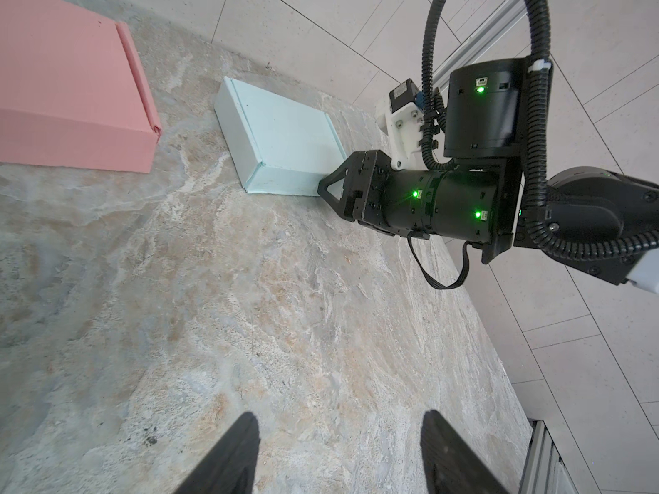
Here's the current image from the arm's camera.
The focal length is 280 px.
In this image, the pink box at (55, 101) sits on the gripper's left.
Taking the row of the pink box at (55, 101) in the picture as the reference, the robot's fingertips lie below it.
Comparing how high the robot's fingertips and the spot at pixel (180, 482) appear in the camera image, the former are higher.
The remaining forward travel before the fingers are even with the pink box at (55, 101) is 14.3 cm.
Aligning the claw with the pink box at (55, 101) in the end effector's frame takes 17.7 cm left and 9.6 cm up.
